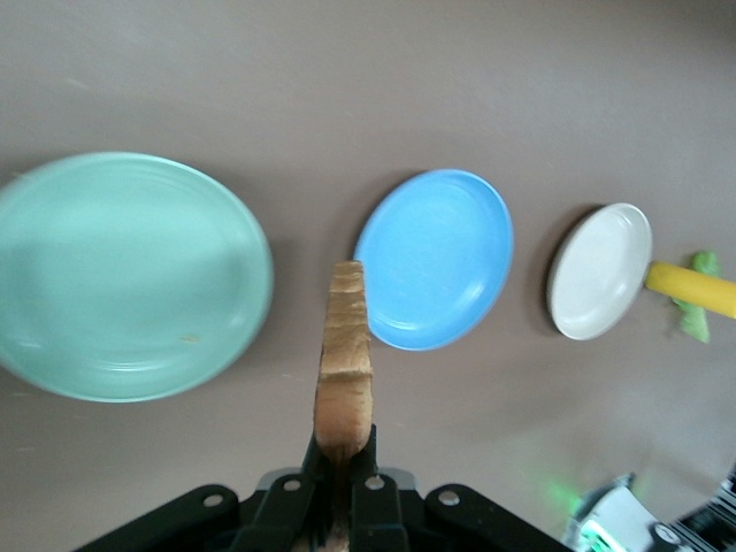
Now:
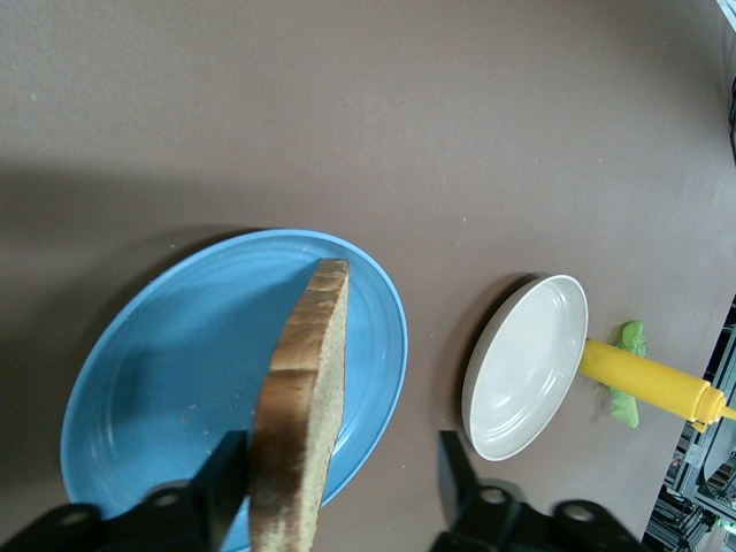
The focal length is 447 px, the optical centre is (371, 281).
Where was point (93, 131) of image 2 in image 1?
[364, 128]
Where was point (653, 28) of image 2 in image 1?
[715, 2]
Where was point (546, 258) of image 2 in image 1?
[616, 193]
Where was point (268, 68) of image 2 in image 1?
[437, 87]
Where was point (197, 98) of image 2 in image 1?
[405, 107]
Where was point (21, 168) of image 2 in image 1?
[339, 147]
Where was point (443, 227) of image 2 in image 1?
[533, 170]
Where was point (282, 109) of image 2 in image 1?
[443, 108]
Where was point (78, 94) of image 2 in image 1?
[360, 112]
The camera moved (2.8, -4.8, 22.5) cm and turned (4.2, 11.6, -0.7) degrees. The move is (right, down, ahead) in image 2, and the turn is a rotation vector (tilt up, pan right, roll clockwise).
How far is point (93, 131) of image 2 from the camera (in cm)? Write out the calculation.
Match in image 1: (364, 128)
Lens distortion: small
Without the rotation = (364, 128) rotated by (-4.2, -11.6, 0.7) degrees = (275, 160)
Disparity in x = 275 - 93 = 182 px
Pixels from centre = 275 - 371 = -96 px
Depth = (focal length × move right - pixels from centre × move ahead) / disparity = (447 × 2.8 - (-96) × 22.5) / 182 = (1251.6 - (-2160)) / 182 = 3411.6 / 182 = 18.7 cm
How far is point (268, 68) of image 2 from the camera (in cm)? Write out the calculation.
Match in image 1: (437, 87)
Lens distortion: small
Without the rotation = (437, 87) rotated by (-4.2, -11.6, 0.7) degrees = (347, 127)
Disparity in x = 347 - 268 = 79 px
Pixels from centre = 347 - 371 = -24 px
Depth = (focal length × move right - pixels from centre × move ahead) / disparity = (447 × 2.8 - (-24) × 22.5) / 79 = (1251.6 - (-540)) / 79 = 1791.6 / 79 = 22.7 cm
